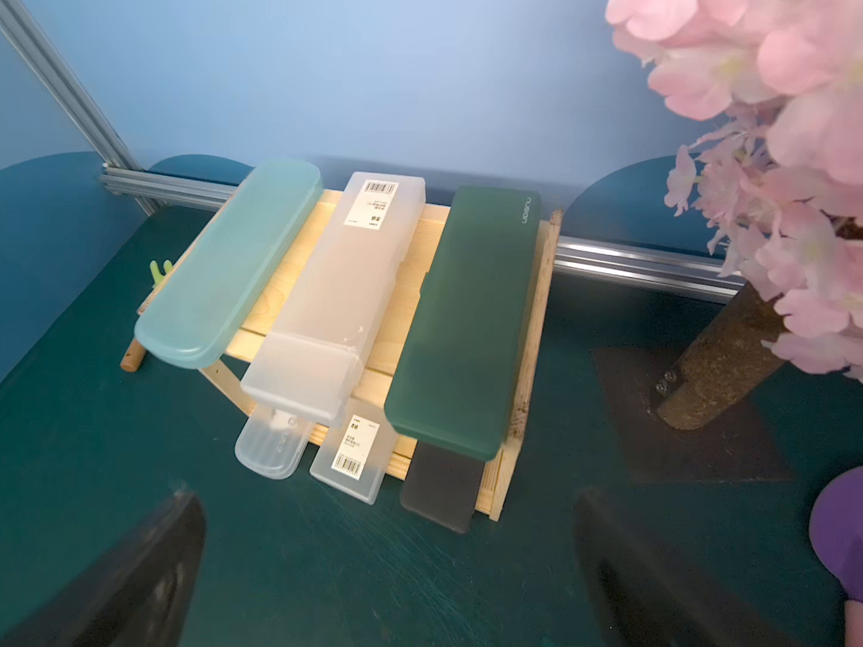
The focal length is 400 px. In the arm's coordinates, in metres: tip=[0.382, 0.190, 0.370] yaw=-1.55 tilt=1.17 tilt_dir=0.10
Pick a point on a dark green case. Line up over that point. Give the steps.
Dark green case: pixel (449, 400)
Where the gripper would land: (443, 619)
Error right in the picture ≈ 0.021 m
Error up in the picture ≈ 0.089 m
Picture right, in the arm's axes = (cos(yaw), sin(yaw)) = (cos(-1.55), sin(-1.55)) = (0.021, -1.000)
Picture up, in the arm's axes = (-sin(yaw), cos(yaw)) = (1.000, 0.021)
Move = error right × picture right + error up × picture up = 0.021 × (0.021, -1.000) + 0.089 × (1.000, 0.021) = (0.089, -0.019) m
Target = tip + move = (0.382, 0.190) + (0.089, -0.019) = (0.471, 0.171) m
Length of the move = √(0.089² + (-0.019)²) = 0.091 m
Lined up to begin with (within 0.02 m)? 0.091 ≥ 0.02, so no
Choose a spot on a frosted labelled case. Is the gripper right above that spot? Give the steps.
Frosted labelled case: pixel (304, 374)
Where the gripper would land: (443, 619)
Error right in the picture ≈ -0.074 m
Error up in the picture ≈ 0.111 m
Picture right, in the arm's axes = (cos(yaw), sin(yaw)) = (cos(-1.55), sin(-1.55)) = (0.021, -1.000)
Picture up, in the arm's axes = (-sin(yaw), cos(yaw)) = (1.000, 0.021)
Move = error right × picture right + error up × picture up = -0.074 × (0.021, -1.000) + 0.111 × (1.000, 0.021) = (0.109, 0.076) m
Target = tip + move = (0.382, 0.190) + (0.109, 0.076) = (0.491, 0.266) m
Length of the move = √(0.109² + 0.076²) = 0.133 m
Lined up (within 0.02 m)? 0.133 ≥ 0.02, so no
